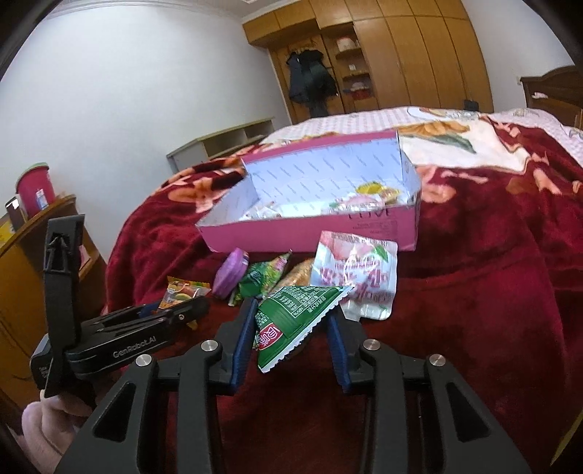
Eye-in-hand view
Say which is more distant from the camera: the surface at (126, 309) or the surface at (115, 256).
The surface at (115, 256)
Say which is more distant from the camera: the surface at (337, 80) or the surface at (194, 154).
The surface at (337, 80)
Say which is more distant from the camera: the surface at (347, 69) or the surface at (139, 183).
The surface at (347, 69)
Tell me the distance between the surface at (194, 154) and the surface at (337, 80). A rough figure will do.
2.5 m
Estimate, in the real 3D scene, the distance from the surface at (139, 183) to the surface at (347, 69). A rough figure will do.
3.0 m
I'd like to know the distance between the surface at (126, 309) and the surface at (366, 201). A rough figure will do.
0.3 m
